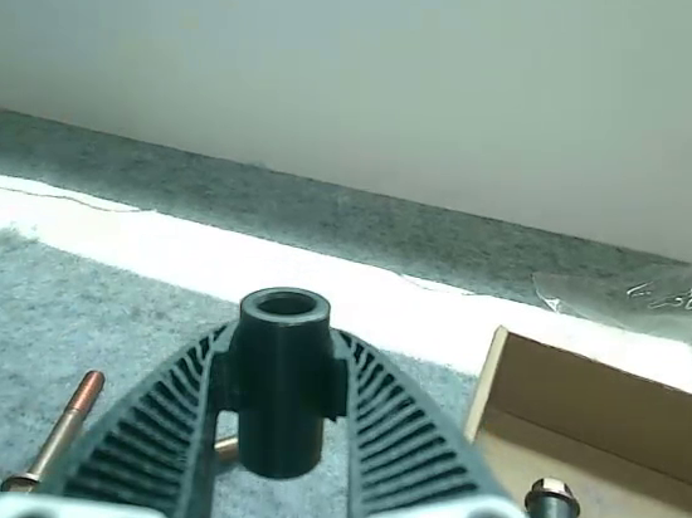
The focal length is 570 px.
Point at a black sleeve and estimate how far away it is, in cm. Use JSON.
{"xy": [281, 375], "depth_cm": 11.3}
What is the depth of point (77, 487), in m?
0.078
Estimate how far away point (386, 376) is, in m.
0.107
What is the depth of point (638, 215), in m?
0.431
